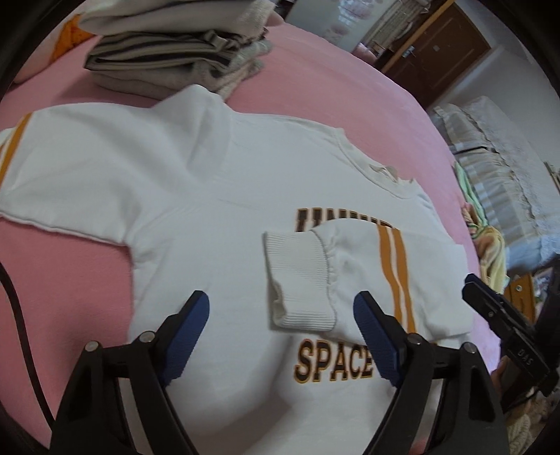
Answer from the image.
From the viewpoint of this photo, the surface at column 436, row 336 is 22.2 centimetres away.
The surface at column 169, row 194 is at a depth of 15.2 centimetres.
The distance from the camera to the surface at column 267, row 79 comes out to 31.5 centimetres.
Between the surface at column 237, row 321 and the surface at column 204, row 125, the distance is 17.2 centimetres.
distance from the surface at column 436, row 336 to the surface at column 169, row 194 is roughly 36.4 centimetres
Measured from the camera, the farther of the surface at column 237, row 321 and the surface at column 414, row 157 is the surface at column 414, row 157.
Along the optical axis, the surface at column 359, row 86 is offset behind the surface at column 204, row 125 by 35.3 centimetres.
